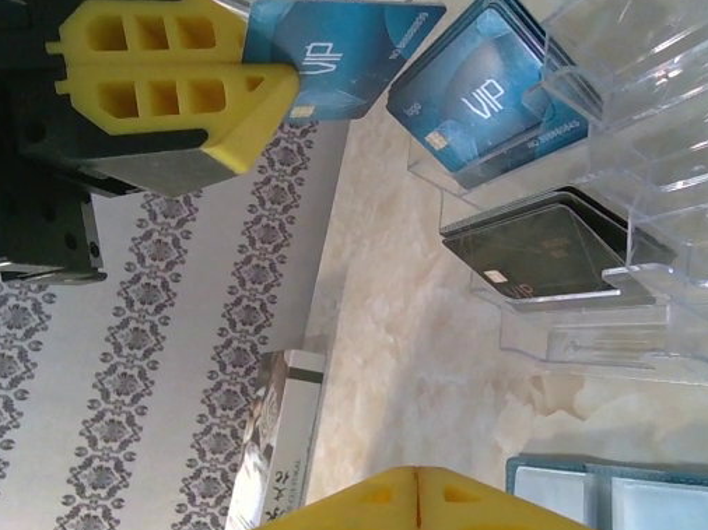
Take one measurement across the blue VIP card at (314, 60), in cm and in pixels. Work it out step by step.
Actual span ≈ 5.1 cm
Edge pixels: (243, 57), (403, 65)
Apparent span = √((403 − 243)² + (65 − 57)²) = 160 px
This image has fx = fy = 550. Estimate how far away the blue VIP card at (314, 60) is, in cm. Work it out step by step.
Depth = focal length × actual span / apparent span = 550 × 5.1 / 160 = 17.5 cm
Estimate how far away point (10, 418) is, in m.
0.643
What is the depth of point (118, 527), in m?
0.685
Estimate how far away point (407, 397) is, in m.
0.421
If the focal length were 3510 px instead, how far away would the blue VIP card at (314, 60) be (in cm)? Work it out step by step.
Depth = focal length × actual span / apparent span = 3510 × 5.1 / 160 = 111.9 cm
